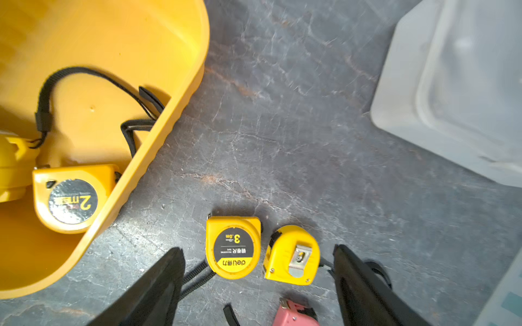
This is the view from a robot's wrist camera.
Must the end effector translate rightward to align with the black label at 73,197? Reply YES or NO.
NO.
Determine whether the gripper is lined up with the half-hidden tape measure at 292,258 to a tolerance of 0.04 m. Reply YES or NO.
NO.
How far past the fingertips, in the pointing direction, is the black label at 73,197? (in metres)
0.062 m.
Give me the range from the camera to the half-hidden tape measure at 292,258. (in metres)
0.196 m.
